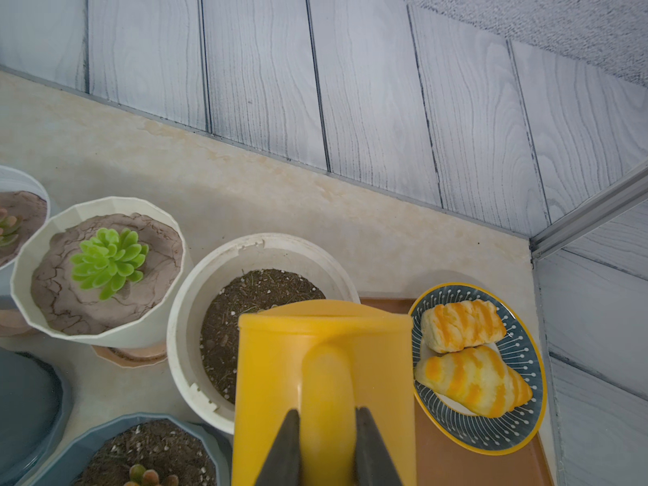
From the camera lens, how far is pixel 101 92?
1.669 ft

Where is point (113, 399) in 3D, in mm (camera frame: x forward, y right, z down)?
(305, -240, 167)

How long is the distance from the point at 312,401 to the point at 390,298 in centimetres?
34.9

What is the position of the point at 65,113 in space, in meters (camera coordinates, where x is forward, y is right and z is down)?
(0.484, -0.441, -0.205)

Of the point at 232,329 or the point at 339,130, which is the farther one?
the point at 339,130

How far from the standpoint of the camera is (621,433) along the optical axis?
0.345m

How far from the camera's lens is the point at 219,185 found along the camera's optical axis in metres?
0.465

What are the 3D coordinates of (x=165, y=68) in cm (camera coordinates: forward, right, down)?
(45.4, -25.2, -25.7)

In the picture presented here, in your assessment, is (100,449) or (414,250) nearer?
(100,449)

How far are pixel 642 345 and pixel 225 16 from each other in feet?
2.310

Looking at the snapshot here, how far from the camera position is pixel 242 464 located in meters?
0.106

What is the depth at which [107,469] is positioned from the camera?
0.209 metres

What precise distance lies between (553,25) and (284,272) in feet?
1.282

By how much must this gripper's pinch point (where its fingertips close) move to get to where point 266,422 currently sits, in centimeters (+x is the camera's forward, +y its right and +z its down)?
(1.2, -2.5, 1.0)

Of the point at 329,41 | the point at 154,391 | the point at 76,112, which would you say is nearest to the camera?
the point at 154,391

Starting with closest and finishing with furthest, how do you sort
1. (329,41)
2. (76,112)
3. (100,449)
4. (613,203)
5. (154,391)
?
1. (100,449)
2. (154,391)
3. (329,41)
4. (613,203)
5. (76,112)

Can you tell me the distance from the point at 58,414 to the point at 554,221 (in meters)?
0.735

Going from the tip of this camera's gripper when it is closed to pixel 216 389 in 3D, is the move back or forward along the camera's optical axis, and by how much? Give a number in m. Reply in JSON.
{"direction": "forward", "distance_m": 0.132}

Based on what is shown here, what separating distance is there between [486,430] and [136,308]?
420mm

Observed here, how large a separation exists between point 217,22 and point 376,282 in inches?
16.26

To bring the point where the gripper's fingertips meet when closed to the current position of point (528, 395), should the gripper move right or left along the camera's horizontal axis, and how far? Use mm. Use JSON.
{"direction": "right", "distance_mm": 260}

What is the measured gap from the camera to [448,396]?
12.98 inches

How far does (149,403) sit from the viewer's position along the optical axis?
1.012 ft

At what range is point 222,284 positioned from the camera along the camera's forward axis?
0.270 meters

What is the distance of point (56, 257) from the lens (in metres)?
0.258

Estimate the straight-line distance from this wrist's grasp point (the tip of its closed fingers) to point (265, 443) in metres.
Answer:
0.031
